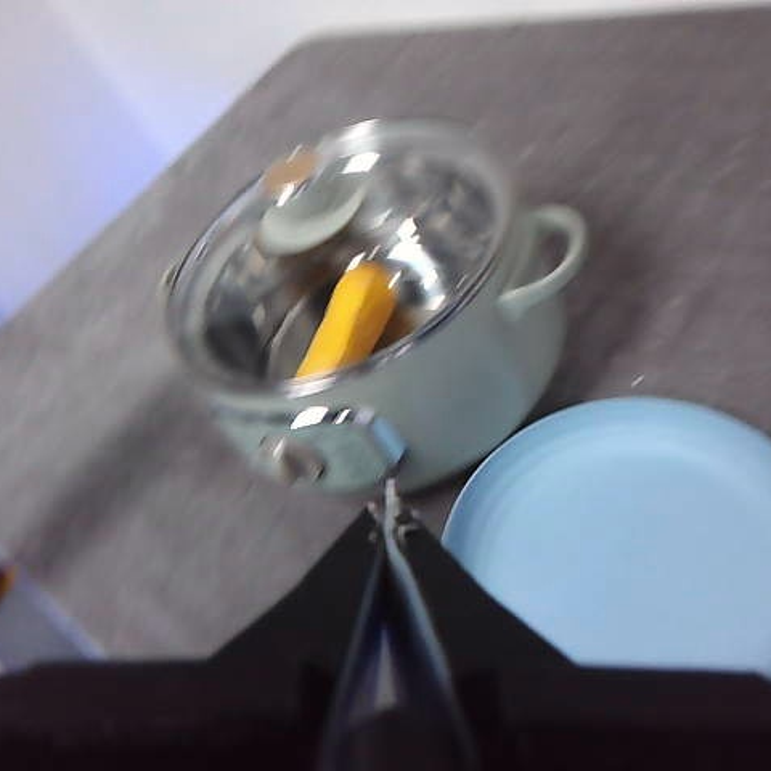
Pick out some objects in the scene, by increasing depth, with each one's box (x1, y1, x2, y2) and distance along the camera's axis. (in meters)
yellow object: [296, 262, 395, 377], 0.487 m
glass pot lid: [167, 120, 512, 394], 0.502 m

